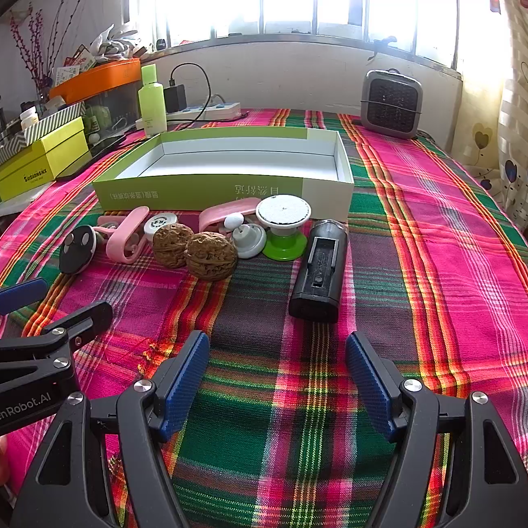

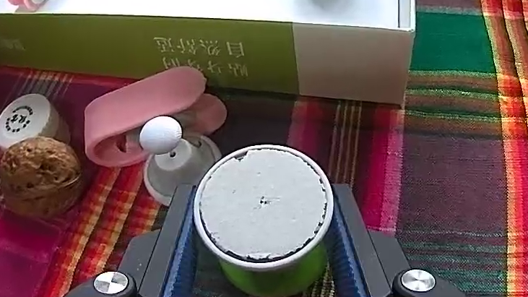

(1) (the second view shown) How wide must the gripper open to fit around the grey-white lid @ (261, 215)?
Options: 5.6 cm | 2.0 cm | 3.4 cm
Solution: 3.4 cm
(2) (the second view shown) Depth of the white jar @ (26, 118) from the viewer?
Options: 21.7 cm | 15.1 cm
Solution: 15.1 cm
